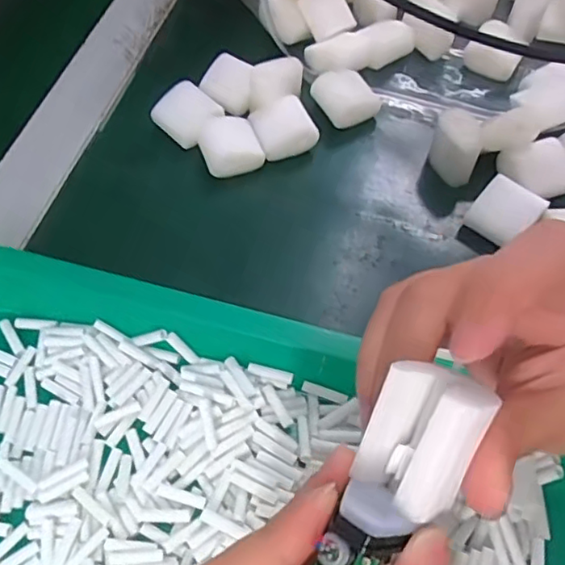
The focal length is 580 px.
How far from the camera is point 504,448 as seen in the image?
0.16m

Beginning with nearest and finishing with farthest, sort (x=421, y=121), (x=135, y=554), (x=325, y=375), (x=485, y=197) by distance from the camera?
(x=135, y=554), (x=325, y=375), (x=485, y=197), (x=421, y=121)

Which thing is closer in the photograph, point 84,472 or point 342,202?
point 84,472

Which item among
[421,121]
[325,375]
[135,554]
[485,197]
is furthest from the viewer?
[421,121]

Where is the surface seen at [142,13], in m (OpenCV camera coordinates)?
(-0.109, -0.210, 0.443)

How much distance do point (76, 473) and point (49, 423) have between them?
3.1 centimetres

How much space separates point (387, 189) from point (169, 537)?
232mm

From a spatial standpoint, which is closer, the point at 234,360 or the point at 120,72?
the point at 234,360

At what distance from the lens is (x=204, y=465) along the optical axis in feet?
0.88

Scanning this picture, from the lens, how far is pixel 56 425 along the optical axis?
275 mm

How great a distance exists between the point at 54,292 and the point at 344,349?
15.1cm

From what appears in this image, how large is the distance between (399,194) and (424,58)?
0.431ft

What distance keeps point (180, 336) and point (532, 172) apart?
236 mm

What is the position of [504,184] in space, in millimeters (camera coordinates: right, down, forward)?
(130, -58, 343)

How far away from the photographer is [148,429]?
0.27 meters

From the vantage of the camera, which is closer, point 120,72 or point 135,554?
point 135,554

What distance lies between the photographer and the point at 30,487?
10.12 inches

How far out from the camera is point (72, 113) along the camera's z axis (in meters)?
0.39

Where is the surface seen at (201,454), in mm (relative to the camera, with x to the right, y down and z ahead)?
(-37, 79, 266)

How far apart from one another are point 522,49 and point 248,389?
212mm

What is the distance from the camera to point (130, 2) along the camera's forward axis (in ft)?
1.46

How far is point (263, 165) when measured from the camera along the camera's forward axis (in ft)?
1.21

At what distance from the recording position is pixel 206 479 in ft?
0.87
